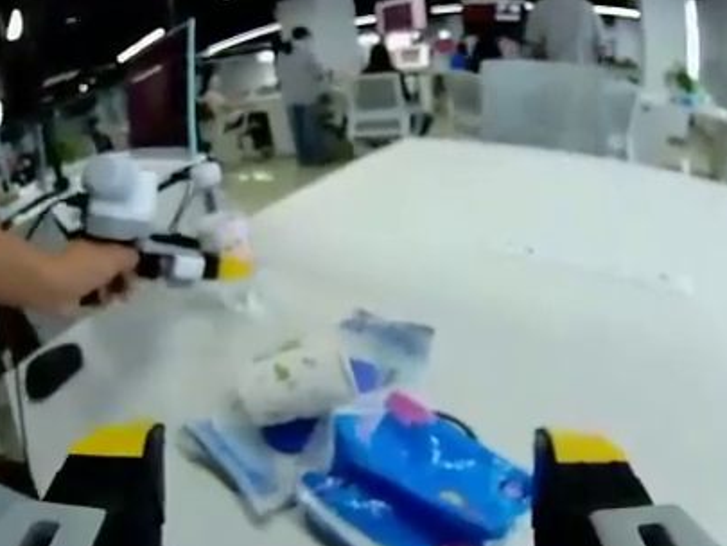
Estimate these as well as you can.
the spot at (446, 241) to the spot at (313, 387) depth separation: 28.6 centimeters
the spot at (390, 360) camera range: 33.5 centimeters
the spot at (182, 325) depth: 43.3 centimeters
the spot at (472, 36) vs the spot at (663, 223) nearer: the spot at (663, 223)
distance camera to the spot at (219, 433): 27.0 centimeters
